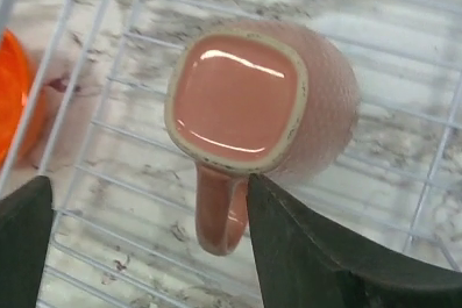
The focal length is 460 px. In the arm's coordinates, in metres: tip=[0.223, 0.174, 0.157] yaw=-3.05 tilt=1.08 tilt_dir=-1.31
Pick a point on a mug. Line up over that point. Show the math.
Mug: at (261, 97)
Going straight down, the gripper lands at: (229, 199)
Error right in the picture ≈ 0.037 m
Error up in the picture ≈ 0.029 m
Picture right, in the arm's axes = (cos(yaw), sin(yaw)) = (cos(-3.05), sin(-3.05)) = (-0.996, -0.091)
Picture up, in the arm's axes = (-sin(yaw), cos(yaw)) = (0.091, -0.996)
Move = error right * picture right + error up * picture up = 0.037 * (-0.996, -0.091) + 0.029 * (0.091, -0.996) = (-0.034, -0.032) m
Goal = tip + move = (0.223, 0.174) + (-0.034, -0.032) = (0.189, 0.142) m
Length of the move = sqrt((-0.034)^2 + (-0.032)^2) = 0.047 m
Already lined up (within 0.02 m)? 0.047 >= 0.02, so no
